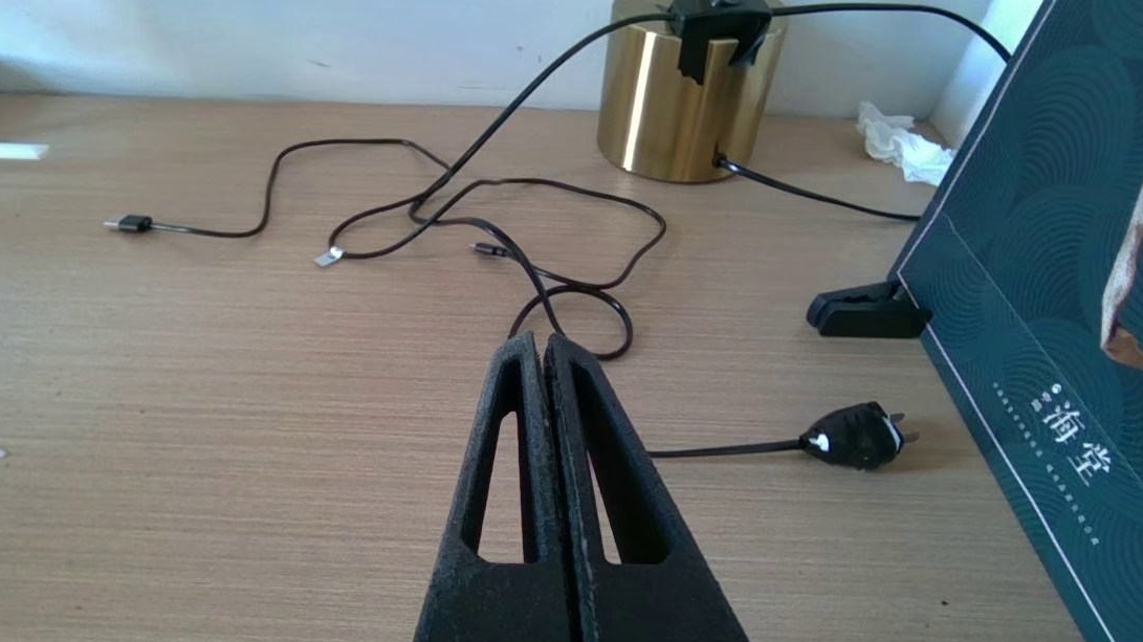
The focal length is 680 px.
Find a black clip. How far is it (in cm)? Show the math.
Location: (863, 313)
Edges: (808, 309), (923, 309)
Apparent span = 923 - 808 = 115 px
Physical span ≈ 7.4 cm
Depth = focal length × physical span / apparent span = 680 × 7.4 / 115 = 43.8 cm
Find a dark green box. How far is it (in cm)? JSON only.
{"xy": [1048, 313], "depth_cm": 31.9}
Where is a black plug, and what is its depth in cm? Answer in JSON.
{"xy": [854, 436], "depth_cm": 34.5}
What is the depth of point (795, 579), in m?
0.304
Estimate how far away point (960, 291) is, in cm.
38.4
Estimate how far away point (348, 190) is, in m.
0.508
